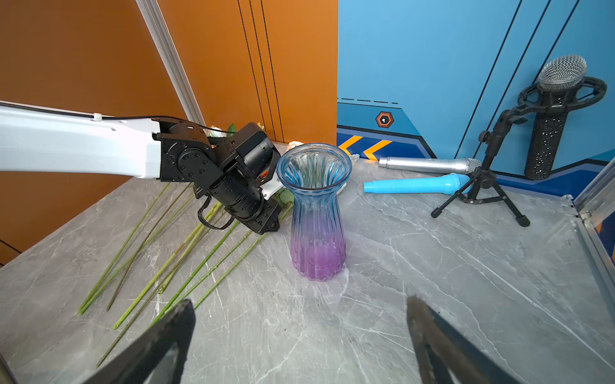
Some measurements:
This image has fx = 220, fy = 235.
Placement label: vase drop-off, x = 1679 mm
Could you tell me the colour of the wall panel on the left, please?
Orange
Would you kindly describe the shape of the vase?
It is tall and ribbed, with a narrowed neck and a flared round rim.
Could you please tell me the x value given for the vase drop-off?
1679 mm
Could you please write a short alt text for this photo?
A robot arm with a black gripper reaches over green stems beside a glass vase on a grey marbled surface.
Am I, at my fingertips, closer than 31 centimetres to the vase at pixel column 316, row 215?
Yes.
